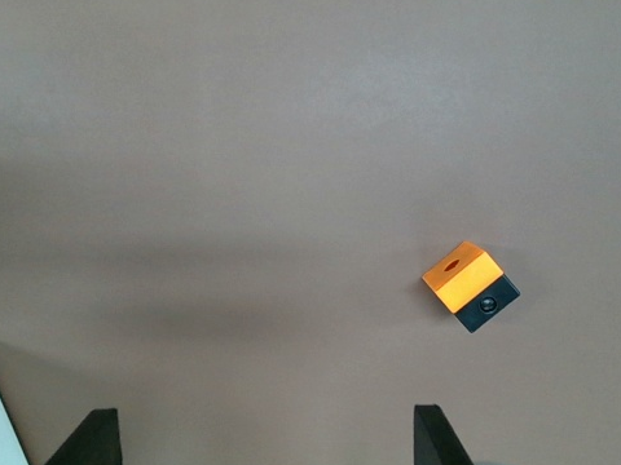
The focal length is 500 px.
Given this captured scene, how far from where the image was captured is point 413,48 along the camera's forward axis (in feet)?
1.937

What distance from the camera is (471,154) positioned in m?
0.610

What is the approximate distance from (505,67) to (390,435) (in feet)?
1.611

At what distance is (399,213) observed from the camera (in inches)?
24.52

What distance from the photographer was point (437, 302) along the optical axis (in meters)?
0.641

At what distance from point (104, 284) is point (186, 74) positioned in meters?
0.288

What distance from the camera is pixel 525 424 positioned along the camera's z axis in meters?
0.667

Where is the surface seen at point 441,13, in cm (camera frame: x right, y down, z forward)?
(15.3, -25.5, 58.4)

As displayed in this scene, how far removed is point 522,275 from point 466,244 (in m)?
0.088

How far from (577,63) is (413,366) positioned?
0.420 meters

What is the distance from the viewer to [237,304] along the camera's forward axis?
64.4cm

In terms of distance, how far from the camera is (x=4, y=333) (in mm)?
653

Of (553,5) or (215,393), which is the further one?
(215,393)

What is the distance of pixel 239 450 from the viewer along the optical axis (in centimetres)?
67.8

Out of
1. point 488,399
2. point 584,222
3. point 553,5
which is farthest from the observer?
point 488,399

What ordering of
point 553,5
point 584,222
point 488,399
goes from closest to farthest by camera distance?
point 553,5, point 584,222, point 488,399

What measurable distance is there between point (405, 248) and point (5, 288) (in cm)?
52.1

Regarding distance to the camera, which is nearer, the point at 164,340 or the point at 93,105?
the point at 93,105

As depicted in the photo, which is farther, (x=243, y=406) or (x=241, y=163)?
(x=243, y=406)

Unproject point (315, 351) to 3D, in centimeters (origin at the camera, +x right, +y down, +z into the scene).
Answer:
(0.6, 15.6, 65.4)

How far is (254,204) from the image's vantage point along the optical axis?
2.043 feet

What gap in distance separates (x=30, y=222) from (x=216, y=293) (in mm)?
255

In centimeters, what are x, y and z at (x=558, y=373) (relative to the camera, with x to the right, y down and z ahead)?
(32.3, 18.5, 65.4)
